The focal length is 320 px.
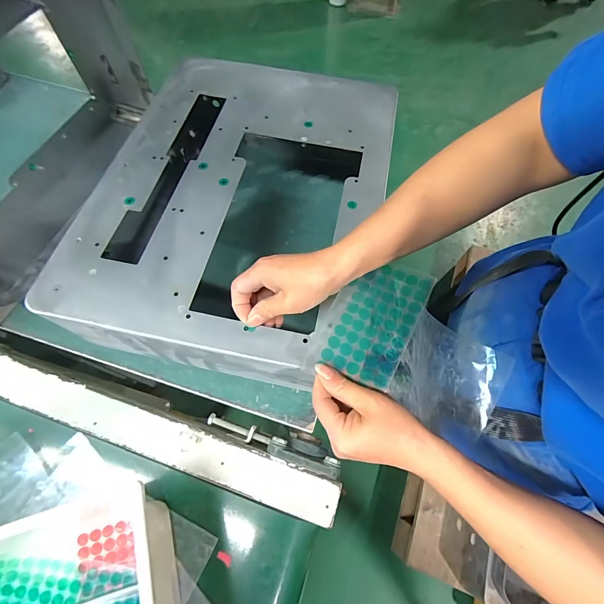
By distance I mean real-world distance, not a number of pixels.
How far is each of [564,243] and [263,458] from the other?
36.7 centimetres

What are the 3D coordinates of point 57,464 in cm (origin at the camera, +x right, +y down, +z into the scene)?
(-28.9, 19.2, 37.7)

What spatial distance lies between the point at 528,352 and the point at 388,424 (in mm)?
188

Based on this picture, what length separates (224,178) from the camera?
0.402 metres

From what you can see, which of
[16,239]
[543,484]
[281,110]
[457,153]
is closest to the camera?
[457,153]

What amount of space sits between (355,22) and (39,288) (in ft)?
8.589

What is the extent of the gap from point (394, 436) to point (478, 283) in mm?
278

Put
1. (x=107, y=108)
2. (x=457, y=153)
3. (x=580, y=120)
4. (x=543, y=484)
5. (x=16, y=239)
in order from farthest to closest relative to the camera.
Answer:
(x=107, y=108), (x=16, y=239), (x=543, y=484), (x=457, y=153), (x=580, y=120)

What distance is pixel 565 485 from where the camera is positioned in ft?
1.030

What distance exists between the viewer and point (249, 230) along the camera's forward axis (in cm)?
53.1

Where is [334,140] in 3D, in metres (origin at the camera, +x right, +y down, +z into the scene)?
(0.044, -0.218, 0.432)

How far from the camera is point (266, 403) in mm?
415

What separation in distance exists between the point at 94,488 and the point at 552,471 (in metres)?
0.489

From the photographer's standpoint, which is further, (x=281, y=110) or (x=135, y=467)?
(x=281, y=110)

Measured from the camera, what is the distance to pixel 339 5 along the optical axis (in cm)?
212.9

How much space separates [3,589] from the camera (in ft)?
1.073

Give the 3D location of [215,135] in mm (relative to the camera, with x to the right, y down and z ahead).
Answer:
(-118, -227, 435)

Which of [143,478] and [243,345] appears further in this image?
[143,478]

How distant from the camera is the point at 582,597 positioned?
0.674 feet

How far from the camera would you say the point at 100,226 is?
1.200ft

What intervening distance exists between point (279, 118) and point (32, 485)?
557 millimetres

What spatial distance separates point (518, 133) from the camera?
249 millimetres
